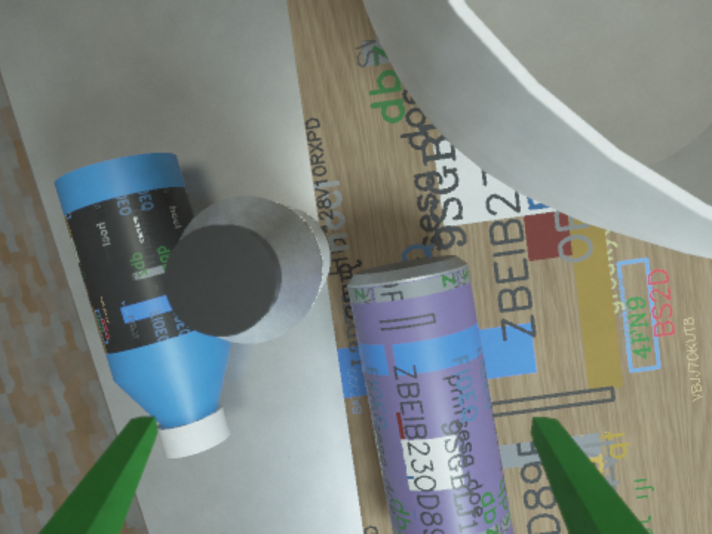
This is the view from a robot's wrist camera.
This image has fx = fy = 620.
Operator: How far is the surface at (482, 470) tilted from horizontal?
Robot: 36°
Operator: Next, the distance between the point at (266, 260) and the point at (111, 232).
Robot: 11.2 cm
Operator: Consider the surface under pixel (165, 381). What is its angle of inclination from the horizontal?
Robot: 28°
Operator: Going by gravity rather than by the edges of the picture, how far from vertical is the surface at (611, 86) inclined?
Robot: 90°
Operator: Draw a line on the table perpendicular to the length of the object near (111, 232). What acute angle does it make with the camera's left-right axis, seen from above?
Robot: 13°
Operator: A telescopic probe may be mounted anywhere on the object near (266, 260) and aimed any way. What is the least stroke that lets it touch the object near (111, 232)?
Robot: 0.5 cm
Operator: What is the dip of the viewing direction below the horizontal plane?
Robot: 86°
